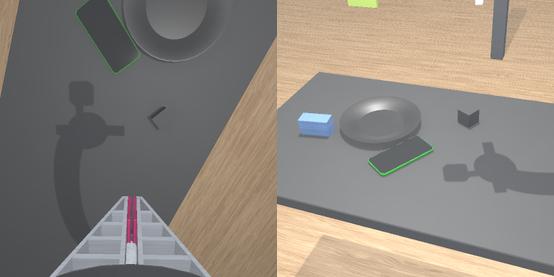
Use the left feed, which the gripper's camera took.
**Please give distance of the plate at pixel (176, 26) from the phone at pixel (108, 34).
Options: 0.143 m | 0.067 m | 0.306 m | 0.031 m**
0.143 m

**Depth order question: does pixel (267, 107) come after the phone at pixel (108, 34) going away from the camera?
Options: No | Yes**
Yes

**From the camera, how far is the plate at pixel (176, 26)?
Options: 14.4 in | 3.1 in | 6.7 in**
14.4 in

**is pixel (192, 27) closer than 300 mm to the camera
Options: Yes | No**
No

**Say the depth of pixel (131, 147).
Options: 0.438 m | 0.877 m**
0.438 m

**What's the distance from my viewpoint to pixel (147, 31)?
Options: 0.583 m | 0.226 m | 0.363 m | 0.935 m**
0.363 m

